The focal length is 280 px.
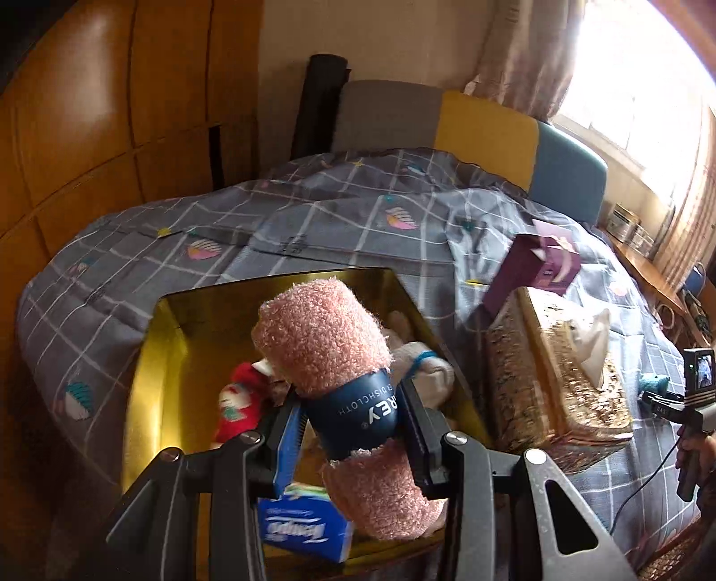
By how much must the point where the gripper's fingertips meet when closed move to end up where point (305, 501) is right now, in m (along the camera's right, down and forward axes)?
(-0.030, 0.093, 0.020)

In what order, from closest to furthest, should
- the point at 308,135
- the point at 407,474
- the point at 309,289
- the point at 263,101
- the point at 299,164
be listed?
the point at 407,474
the point at 309,289
the point at 299,164
the point at 308,135
the point at 263,101

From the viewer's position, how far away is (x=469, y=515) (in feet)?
0.147

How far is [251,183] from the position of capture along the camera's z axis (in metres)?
0.603

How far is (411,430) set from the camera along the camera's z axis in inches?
3.42

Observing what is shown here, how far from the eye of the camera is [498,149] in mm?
758

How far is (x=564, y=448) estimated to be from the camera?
0.133 metres

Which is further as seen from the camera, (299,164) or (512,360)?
(299,164)

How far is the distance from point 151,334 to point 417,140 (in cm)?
98.0

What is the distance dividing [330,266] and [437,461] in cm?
35.2

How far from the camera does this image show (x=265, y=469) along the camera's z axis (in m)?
0.068

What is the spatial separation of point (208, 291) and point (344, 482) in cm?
25.5

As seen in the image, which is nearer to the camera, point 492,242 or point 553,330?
point 553,330

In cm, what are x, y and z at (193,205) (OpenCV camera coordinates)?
(-37.1, -24.7, 53.2)

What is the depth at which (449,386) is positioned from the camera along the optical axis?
215 mm

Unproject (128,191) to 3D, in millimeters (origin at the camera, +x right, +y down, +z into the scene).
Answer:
(-700, -378, 588)

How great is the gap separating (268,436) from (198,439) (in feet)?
0.619

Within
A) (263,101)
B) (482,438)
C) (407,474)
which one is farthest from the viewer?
(263,101)

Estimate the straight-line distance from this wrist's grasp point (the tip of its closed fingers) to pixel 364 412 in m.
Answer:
0.036

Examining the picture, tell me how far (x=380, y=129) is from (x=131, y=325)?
38.17 inches

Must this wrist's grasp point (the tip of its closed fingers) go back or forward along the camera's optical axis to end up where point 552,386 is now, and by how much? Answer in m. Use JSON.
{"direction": "forward", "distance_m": 0.026}

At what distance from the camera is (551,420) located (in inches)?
5.59

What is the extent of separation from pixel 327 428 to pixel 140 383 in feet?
0.666

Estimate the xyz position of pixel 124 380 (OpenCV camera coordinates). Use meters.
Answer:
(-0.260, 0.079, 0.227)

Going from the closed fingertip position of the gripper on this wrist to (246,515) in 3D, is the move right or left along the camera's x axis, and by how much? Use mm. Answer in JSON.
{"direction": "left", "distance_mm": 23}

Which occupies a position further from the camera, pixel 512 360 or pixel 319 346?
pixel 512 360

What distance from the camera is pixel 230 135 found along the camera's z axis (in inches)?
37.38
